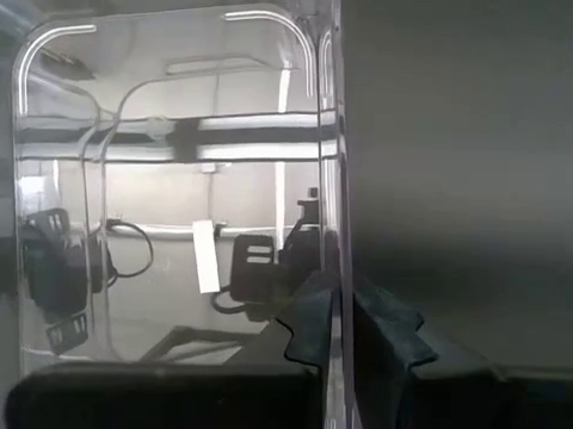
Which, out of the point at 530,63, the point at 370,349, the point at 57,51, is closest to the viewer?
the point at 370,349

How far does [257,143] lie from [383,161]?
0.188ft

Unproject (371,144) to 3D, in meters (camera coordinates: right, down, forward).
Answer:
(0.038, -0.031, 0.170)

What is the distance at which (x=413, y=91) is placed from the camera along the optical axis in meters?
0.168

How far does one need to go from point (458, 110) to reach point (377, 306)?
12.2 centimetres

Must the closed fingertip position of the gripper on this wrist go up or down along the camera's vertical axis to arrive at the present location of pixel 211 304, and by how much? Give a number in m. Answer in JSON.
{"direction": "down", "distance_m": 0.023}

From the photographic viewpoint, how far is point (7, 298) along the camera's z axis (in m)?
0.192

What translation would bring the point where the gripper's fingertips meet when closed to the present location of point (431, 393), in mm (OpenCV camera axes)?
(5, 5, -58)

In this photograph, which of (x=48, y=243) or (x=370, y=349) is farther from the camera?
(x=48, y=243)

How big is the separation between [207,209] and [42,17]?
4.71 inches

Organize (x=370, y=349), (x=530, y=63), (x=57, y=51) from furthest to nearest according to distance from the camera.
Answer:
(x=57, y=51) → (x=530, y=63) → (x=370, y=349)

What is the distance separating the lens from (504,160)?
16.4 cm

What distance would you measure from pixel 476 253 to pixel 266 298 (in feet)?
0.313

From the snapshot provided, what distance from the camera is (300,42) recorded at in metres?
0.169

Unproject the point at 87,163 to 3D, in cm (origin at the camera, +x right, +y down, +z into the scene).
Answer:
(-9.4, -2.4, 18.5)

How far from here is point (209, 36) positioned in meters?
0.176

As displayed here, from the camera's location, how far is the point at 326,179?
173mm

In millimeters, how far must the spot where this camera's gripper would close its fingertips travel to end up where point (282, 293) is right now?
73

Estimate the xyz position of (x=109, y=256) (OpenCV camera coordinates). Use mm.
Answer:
(-84, 20, 185)

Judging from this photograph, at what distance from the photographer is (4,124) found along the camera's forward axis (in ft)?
0.625

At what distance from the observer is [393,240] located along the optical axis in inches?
6.71

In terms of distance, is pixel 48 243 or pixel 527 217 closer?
pixel 527 217

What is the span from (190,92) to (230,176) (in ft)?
0.142

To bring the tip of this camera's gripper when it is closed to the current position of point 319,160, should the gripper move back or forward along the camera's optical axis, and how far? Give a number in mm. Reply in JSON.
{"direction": "forward", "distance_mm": 64}

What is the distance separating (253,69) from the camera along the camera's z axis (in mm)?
174

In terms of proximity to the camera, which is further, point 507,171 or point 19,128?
point 19,128

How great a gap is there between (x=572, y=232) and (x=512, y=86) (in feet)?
0.222
